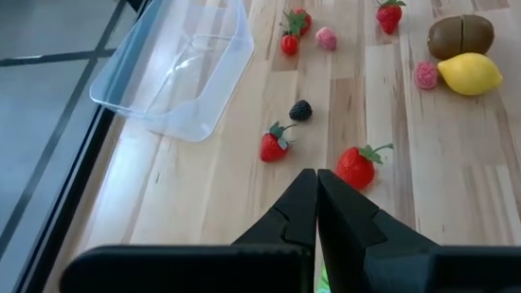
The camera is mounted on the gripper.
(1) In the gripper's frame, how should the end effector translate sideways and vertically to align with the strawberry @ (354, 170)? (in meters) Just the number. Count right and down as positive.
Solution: +0.047, +0.077
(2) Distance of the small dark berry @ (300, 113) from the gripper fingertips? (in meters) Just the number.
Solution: 0.244
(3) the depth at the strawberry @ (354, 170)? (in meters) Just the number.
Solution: 0.289
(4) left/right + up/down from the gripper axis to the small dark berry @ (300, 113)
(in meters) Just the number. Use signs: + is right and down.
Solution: -0.003, +0.044
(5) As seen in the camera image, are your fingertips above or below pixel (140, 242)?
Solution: above
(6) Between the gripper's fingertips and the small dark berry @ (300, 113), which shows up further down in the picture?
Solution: the gripper's fingertips
